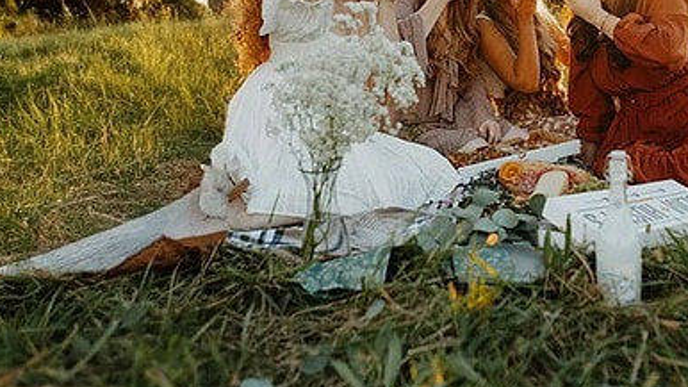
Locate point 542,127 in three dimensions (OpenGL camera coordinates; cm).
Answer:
(126, 41, -503)

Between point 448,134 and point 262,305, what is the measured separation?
2633 mm

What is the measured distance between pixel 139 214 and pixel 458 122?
2010 mm

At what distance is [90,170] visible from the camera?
4.77 m

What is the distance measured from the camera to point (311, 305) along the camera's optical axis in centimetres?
256

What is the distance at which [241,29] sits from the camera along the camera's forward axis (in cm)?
399

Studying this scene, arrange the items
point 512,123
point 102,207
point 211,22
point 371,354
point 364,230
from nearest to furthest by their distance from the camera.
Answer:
point 371,354
point 364,230
point 102,207
point 512,123
point 211,22

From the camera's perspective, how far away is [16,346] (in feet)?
7.57

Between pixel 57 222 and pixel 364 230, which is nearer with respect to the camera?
pixel 364 230

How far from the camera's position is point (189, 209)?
11.7 ft

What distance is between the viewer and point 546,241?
8.11 feet

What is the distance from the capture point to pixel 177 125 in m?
5.73

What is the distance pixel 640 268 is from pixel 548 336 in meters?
0.39

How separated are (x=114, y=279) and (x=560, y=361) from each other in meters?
1.46

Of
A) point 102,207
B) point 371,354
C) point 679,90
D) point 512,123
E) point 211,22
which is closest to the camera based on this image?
point 371,354

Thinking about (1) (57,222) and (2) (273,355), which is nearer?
(2) (273,355)

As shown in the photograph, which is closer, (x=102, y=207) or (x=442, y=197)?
(x=442, y=197)

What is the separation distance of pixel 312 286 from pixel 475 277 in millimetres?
504

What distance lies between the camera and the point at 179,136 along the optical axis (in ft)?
18.5

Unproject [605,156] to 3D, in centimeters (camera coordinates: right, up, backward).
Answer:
(133, 18, -399)

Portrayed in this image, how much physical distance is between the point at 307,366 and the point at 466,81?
331cm

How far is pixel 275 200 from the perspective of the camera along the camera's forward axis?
2.97 m

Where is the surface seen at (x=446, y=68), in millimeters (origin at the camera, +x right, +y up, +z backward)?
(649, 790, -5061)
